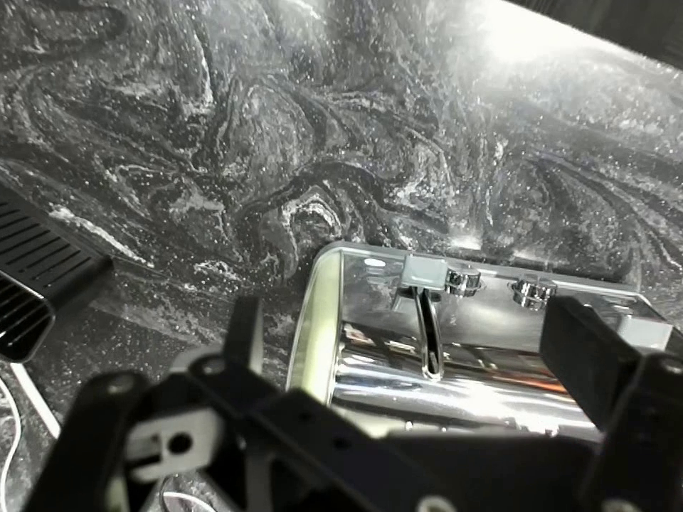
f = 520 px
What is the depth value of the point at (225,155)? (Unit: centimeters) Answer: 42.3cm.
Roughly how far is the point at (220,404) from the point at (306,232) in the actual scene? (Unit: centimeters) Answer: 34.8cm.
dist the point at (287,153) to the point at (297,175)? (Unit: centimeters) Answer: 2.0cm.
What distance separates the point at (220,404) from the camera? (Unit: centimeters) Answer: 10.1cm.
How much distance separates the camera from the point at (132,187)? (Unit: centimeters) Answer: 43.1cm.
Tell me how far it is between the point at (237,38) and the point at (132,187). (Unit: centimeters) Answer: 15.0cm.
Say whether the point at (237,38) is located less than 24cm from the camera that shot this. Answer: Nope.
